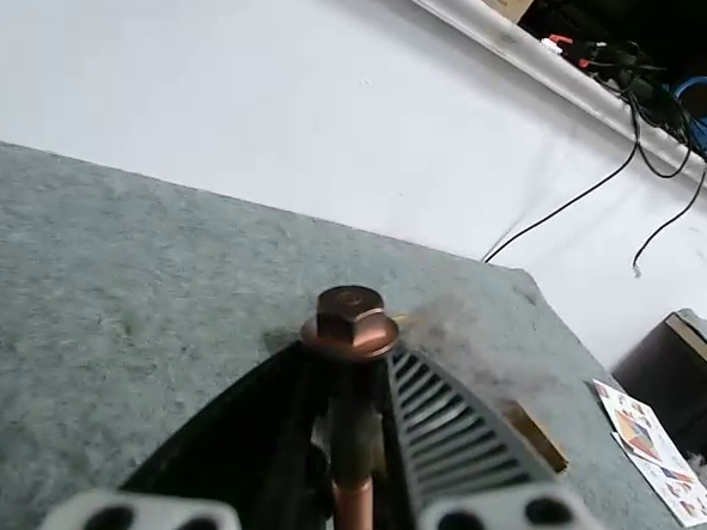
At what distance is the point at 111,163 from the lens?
0.51m

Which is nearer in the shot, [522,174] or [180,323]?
[180,323]

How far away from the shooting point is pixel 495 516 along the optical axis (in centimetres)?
7.6

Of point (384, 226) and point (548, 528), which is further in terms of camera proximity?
point (384, 226)

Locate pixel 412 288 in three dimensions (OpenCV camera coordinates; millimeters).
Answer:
(69, 28, 633)

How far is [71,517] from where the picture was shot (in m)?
0.07

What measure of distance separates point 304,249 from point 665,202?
28.46 inches

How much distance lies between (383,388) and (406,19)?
53.7 centimetres

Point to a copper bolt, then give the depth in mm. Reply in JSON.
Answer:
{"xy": [349, 322], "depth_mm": 115}

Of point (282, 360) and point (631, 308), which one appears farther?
point (631, 308)

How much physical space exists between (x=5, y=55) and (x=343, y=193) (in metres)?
0.36

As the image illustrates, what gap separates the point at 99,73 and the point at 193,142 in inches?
4.00

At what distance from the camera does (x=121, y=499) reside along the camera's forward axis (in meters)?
0.08

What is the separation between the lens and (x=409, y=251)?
0.72 metres

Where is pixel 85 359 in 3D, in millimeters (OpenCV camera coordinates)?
(-153, 54, 309)

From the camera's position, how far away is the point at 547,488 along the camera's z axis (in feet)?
0.27

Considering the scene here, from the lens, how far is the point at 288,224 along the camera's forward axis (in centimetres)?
59.1

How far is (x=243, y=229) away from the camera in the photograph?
1.736ft
